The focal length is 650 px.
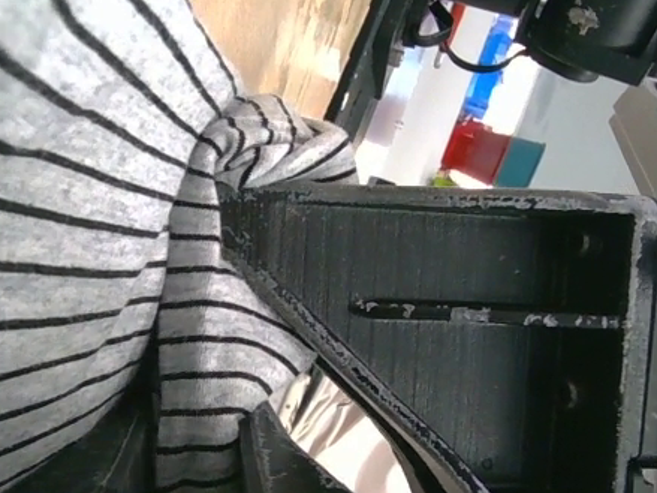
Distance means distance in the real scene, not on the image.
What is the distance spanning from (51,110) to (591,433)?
118 millimetres

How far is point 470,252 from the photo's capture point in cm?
13.7

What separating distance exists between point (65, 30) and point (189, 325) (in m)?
0.057

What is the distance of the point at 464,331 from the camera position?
0.451 ft

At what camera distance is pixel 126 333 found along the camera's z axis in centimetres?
10.5

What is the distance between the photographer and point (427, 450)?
134mm

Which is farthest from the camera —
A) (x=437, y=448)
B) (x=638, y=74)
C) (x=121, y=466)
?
(x=638, y=74)

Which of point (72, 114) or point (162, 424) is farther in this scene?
point (162, 424)

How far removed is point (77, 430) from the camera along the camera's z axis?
0.104 metres

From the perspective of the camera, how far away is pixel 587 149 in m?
2.736

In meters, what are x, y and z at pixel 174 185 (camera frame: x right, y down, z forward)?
(-0.026, -0.010, 0.108)

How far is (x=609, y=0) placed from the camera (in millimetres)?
386

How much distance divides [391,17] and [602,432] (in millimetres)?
287

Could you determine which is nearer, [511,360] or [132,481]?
[132,481]

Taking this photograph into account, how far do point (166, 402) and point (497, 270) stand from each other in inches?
2.84

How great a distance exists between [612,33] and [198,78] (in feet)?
1.158

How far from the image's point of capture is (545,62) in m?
0.428

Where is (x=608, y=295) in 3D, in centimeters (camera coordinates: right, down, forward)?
(5.4, 1.0, 13.4)

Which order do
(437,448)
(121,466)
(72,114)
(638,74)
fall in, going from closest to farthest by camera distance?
(72,114) → (121,466) → (437,448) → (638,74)

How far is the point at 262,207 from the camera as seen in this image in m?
0.121

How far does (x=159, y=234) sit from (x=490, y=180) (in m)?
2.744

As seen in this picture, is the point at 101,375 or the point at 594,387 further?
the point at 594,387

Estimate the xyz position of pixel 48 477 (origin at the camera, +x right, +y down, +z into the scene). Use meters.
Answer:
(-0.038, 0.032, 0.082)
